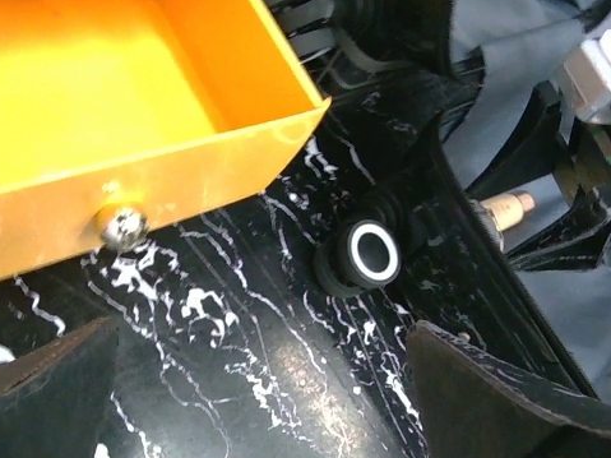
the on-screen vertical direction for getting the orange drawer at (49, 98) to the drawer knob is down
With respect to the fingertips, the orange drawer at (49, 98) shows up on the left side of the frame.
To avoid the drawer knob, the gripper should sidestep right.
